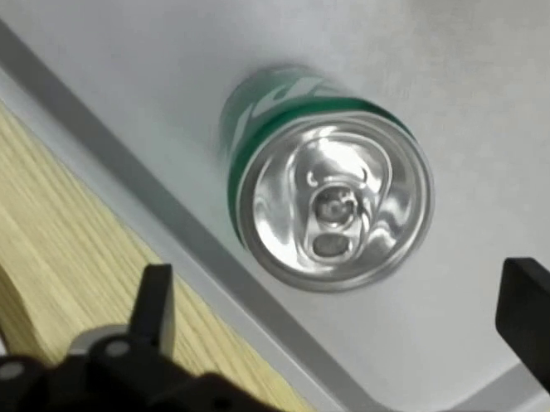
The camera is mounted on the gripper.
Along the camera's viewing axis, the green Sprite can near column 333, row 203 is 17.6 cm out.
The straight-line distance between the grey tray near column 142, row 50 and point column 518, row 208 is 18.2 cm.
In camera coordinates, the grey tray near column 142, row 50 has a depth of 24.8 cm.
